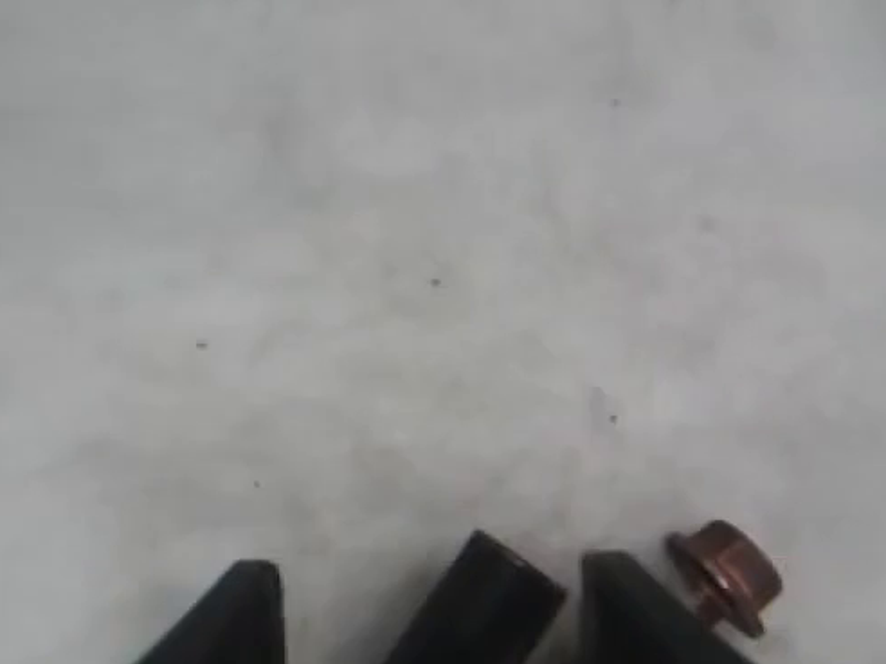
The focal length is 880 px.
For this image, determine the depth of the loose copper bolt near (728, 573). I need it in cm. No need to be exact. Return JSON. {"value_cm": 14}
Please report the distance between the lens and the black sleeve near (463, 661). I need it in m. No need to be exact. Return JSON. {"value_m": 0.13}
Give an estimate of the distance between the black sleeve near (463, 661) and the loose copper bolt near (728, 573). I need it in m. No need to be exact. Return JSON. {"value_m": 0.04}
